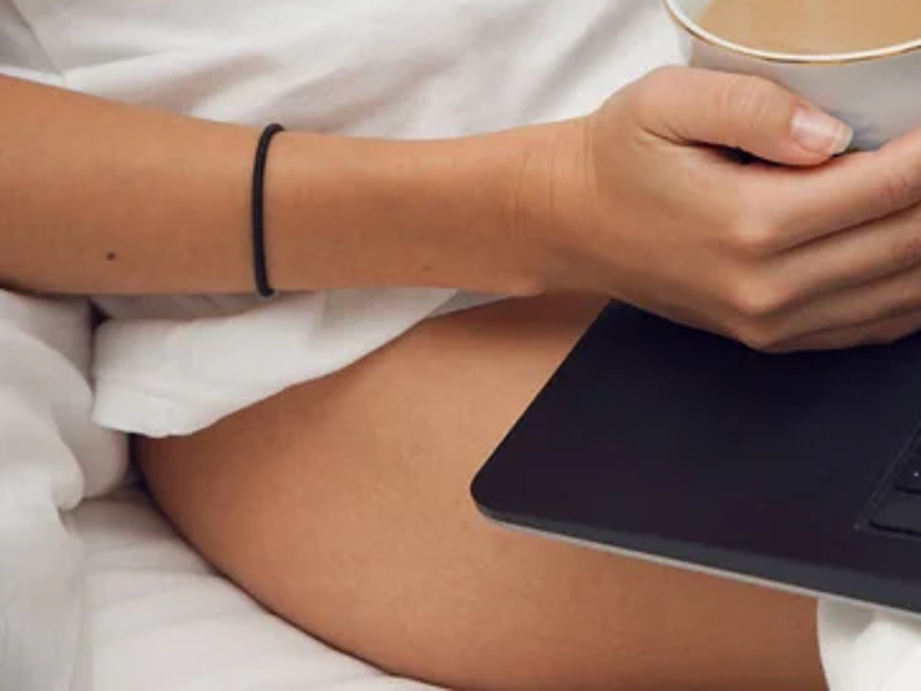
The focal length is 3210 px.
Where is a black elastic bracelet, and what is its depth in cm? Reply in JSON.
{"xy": [259, 211], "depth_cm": 91.2}
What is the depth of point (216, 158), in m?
0.914
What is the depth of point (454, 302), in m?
0.960
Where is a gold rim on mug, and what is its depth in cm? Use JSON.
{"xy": [861, 54], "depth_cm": 78.1}
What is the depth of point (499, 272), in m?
0.916
